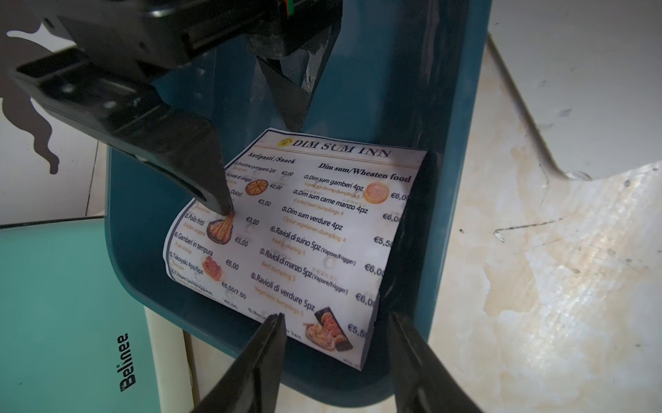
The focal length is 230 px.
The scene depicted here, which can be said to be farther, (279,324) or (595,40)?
(595,40)

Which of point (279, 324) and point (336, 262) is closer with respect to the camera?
point (279, 324)

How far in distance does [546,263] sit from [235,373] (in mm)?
170

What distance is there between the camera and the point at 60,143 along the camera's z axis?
318mm

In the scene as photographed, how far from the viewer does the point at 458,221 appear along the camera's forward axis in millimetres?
152

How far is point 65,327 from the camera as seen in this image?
0.177 m

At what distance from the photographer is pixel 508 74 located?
13.9 centimetres

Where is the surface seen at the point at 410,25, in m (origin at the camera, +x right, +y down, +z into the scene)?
(0.053, -0.111, 0.158)

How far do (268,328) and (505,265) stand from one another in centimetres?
14.4

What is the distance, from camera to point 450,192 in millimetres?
95

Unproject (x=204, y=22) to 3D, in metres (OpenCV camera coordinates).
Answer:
(-0.036, -0.046, 0.065)

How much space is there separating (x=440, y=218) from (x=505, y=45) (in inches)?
4.66

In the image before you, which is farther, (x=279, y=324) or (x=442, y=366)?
(x=279, y=324)

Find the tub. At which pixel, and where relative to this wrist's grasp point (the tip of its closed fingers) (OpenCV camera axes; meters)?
(143, 221), offset (-0.164, -0.031, 0.104)

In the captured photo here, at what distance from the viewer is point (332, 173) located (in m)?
0.142

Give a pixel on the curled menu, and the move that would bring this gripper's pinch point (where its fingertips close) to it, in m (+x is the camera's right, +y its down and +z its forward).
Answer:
(303,229), offset (-0.016, -0.035, 0.031)

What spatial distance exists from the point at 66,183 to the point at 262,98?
358 mm

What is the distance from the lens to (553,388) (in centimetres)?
13.8

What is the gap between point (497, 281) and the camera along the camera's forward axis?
146 mm
